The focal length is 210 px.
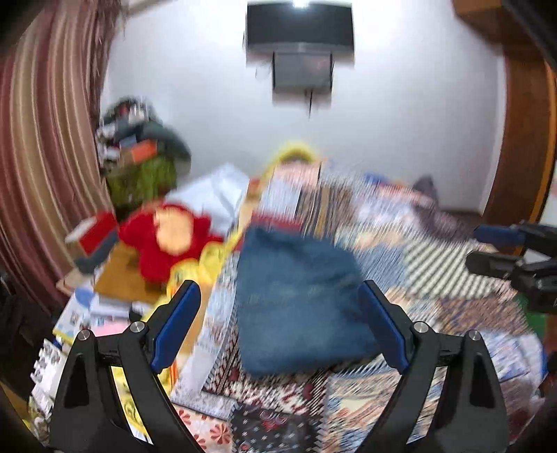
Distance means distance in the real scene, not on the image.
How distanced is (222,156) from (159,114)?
69.0 cm

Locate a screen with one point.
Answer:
[299,35]

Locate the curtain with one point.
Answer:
(45, 157)

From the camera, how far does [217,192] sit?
92.1 centimetres

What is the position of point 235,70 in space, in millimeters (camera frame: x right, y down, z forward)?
(-317, -1115, 1237)

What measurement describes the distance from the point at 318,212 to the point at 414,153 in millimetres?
1402

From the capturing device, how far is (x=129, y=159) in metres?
1.07

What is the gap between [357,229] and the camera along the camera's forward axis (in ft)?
1.74

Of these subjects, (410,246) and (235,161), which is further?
(235,161)

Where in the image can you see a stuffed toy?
(167,239)

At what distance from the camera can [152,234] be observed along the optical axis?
50.5cm

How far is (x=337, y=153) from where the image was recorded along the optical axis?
1.55 m

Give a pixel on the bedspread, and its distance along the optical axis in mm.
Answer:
(452,313), 296 mm

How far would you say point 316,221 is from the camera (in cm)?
60.4

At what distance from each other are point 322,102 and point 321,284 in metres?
1.41

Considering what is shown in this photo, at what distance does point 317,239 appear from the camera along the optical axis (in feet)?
1.35

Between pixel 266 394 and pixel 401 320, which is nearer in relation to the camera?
pixel 401 320

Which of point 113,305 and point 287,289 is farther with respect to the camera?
point 113,305

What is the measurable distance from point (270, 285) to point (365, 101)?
1524 mm

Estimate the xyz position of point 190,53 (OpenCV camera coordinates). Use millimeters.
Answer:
(-678, -1307, 1139)

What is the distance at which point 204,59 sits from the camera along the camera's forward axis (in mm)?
1179

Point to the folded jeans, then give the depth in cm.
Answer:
[295,300], 32.9 cm
